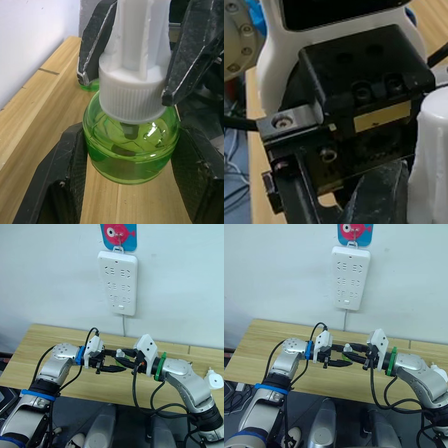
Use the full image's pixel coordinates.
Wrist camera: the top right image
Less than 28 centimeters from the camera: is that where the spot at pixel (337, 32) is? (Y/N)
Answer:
Y.
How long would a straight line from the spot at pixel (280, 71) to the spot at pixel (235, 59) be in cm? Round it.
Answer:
7 centimeters.
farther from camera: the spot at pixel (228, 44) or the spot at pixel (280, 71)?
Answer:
The spot at pixel (228, 44).
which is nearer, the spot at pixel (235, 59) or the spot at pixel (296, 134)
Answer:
The spot at pixel (296, 134).
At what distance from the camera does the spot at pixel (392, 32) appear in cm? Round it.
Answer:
15 centimeters.
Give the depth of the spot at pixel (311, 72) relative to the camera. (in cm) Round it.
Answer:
14 centimeters.
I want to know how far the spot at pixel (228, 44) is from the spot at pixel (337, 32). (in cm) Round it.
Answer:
8 centimeters.
